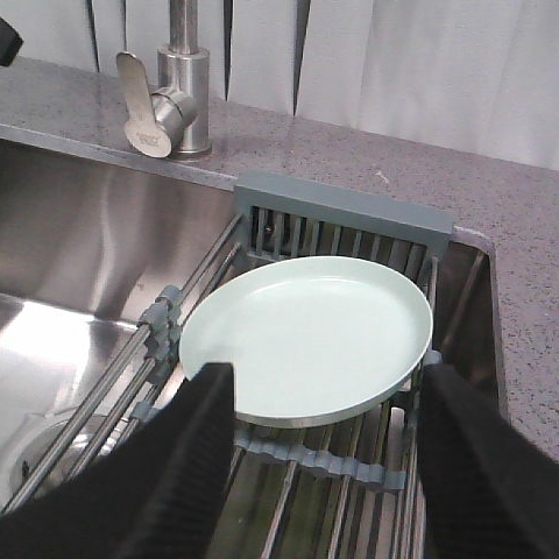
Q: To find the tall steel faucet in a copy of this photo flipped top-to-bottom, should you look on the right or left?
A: left
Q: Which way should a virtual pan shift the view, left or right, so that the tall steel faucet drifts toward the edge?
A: right
